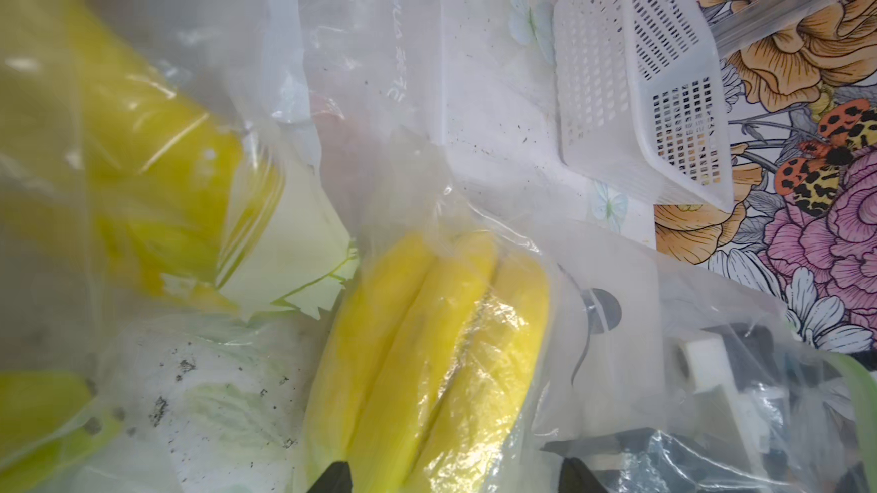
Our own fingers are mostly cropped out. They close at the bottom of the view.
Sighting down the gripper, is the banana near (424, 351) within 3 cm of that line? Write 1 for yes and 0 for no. 1
